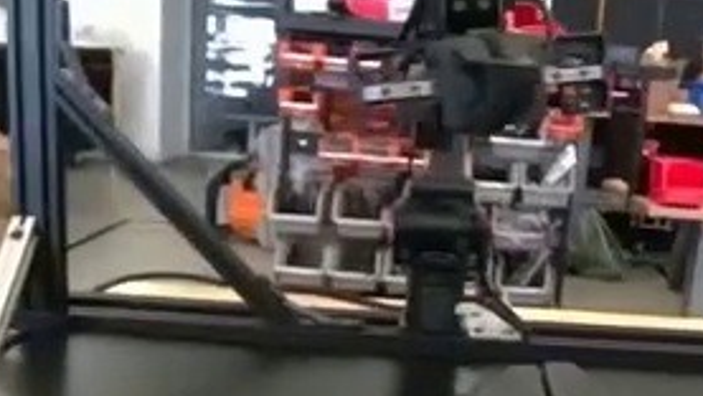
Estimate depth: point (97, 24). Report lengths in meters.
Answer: Maybe 5.16 meters.
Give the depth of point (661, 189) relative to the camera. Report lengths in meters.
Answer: Roughly 2.21 meters from the viewpoint.
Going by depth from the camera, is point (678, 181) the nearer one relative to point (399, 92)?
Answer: no
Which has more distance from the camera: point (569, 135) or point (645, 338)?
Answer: Point (569, 135) is deeper.
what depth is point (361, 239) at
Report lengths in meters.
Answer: Depth: 2.46 meters.
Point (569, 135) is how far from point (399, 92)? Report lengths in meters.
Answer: Around 1.83 meters, point to point.
